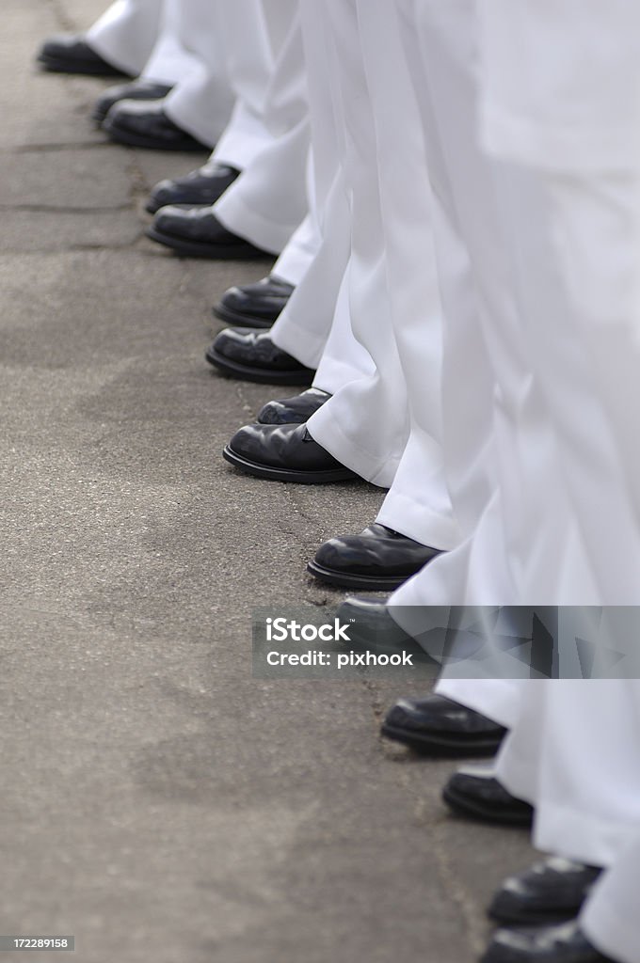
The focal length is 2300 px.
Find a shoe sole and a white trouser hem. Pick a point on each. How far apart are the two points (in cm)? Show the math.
Shoe sole: pixel (286, 471), depth ≈ 290.3 cm
White trouser hem: pixel (351, 449), depth ≈ 284.3 cm
Difference across the image ≈ 8.5 cm
Depth difference = 290.3 − 284.3 = 6.0 cm
Distance = √(difference across the image² + depth difference²) = √(8.5² + 6.0²) = 10.4 cm
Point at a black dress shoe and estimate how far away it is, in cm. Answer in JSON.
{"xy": [370, 560], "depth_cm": 259.4}
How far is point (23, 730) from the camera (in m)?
2.361
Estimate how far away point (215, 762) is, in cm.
230.9
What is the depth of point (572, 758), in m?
2.063
